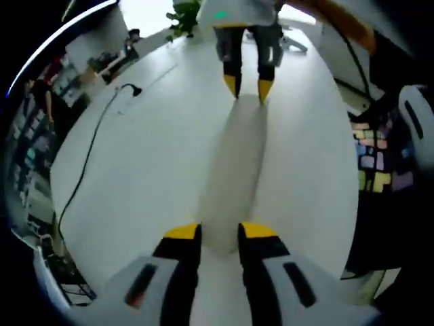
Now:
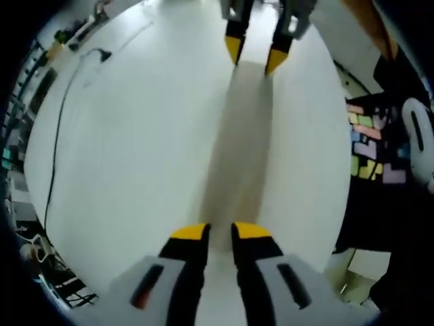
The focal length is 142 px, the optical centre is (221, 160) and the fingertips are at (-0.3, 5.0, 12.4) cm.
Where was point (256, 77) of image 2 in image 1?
[253, 106]
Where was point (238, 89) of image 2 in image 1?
[237, 118]
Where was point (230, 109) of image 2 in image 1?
[229, 133]
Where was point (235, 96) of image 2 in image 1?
[234, 123]
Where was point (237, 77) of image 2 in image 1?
[238, 107]
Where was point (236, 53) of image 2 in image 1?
[234, 88]
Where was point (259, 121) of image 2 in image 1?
[253, 140]
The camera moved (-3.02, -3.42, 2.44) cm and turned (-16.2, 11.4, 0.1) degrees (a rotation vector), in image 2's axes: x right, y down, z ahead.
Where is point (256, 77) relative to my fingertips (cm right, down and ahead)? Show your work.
Same point in image 1: (253, 106)
Lens distortion: too large to triangulate
Depth ≈ 15.8 cm
Right of the camera ≈ 4.6 cm
Down from the camera ≈ -10.8 cm
Offset = (right, down, depth) - fingertips = (4.6, -10.8, 15.8) - (-0.3, 5.0, 12.4) = (4.9, -15.8, 3.4) cm
Between the fingers? no
